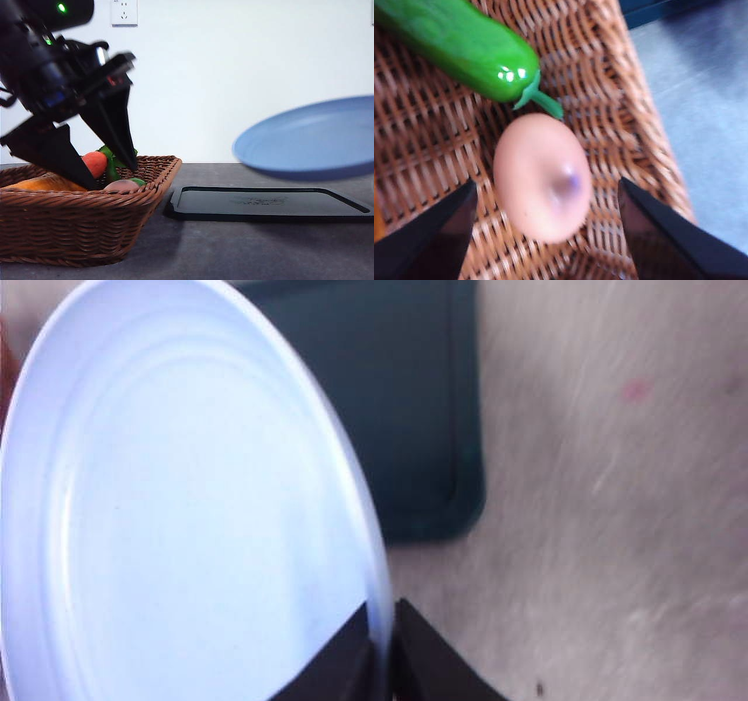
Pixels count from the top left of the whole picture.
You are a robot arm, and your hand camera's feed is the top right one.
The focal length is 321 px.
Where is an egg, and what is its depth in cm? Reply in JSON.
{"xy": [542, 177], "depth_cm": 13.3}
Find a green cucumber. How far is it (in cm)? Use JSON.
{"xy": [433, 19], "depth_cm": 12.9}
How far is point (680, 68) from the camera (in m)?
0.237
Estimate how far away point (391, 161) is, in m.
0.145
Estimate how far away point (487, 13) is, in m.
0.169
